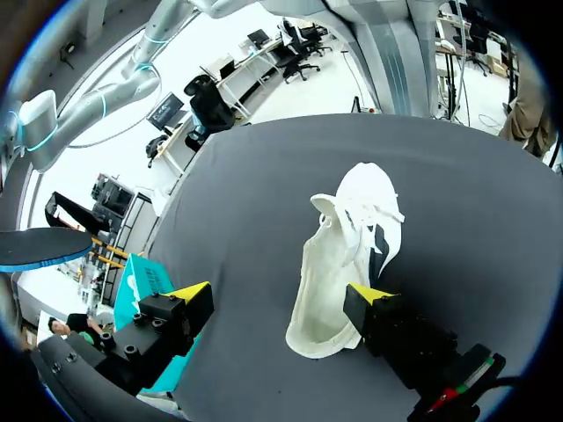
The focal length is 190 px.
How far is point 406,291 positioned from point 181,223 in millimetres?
688

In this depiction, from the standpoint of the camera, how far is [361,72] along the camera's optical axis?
1.738 ft

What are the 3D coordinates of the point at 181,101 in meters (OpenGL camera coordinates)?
(-1.574, 1.821, -2.249)

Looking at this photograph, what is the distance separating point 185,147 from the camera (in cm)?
263.3

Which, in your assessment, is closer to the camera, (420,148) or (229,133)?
(420,148)

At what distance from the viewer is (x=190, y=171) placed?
2.662 feet

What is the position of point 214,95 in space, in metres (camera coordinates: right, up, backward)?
(-0.753, 1.369, -1.699)

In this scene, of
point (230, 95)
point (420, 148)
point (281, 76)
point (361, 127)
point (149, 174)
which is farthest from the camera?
point (281, 76)

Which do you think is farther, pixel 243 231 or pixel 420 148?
pixel 243 231

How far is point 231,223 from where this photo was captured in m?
0.456

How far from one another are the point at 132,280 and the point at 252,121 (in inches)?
104.77

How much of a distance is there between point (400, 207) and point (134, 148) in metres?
3.168

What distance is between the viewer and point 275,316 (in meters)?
0.288

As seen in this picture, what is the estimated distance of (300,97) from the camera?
2.184 metres

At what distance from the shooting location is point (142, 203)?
2.395 meters

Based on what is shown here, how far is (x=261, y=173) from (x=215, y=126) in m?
1.811

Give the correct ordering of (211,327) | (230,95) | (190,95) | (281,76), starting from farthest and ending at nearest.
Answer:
(281,76)
(230,95)
(190,95)
(211,327)

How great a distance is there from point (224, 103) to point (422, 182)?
7.474 ft

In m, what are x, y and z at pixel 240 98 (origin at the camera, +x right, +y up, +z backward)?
(-0.790, 2.323, -3.120)

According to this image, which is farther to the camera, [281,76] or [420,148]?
[281,76]

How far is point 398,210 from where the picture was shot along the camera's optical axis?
0.839 feet

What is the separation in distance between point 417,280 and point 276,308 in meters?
0.232

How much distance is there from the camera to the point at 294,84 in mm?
2519
